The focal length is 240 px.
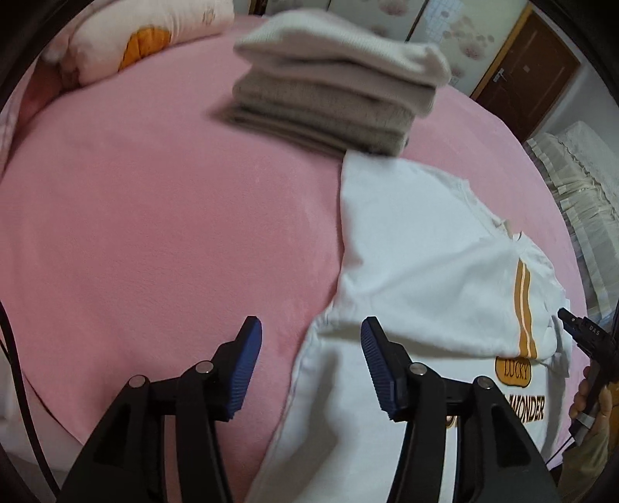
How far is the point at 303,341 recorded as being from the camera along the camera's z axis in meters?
0.141

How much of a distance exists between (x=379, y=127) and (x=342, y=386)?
25.6cm

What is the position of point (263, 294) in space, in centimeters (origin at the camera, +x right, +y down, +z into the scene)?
(-2.9, 2.1, 15.5)

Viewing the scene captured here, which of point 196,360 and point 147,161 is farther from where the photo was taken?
point 147,161

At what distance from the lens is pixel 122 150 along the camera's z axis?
184mm

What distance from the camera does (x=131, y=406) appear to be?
0.050 m

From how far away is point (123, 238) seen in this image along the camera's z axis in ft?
0.476

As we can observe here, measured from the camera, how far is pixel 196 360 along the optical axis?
0.404 feet

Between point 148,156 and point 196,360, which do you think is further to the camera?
point 148,156

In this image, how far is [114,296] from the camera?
12.4 cm

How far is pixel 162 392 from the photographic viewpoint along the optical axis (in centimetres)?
6.3

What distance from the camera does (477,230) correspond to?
245 mm

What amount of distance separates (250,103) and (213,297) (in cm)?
24.0

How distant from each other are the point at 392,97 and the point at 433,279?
18.7 centimetres

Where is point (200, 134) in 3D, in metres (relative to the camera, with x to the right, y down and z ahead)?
(-0.119, -0.143, 0.218)

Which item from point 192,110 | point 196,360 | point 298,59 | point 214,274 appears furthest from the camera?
point 192,110

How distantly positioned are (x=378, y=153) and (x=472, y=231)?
0.490 feet
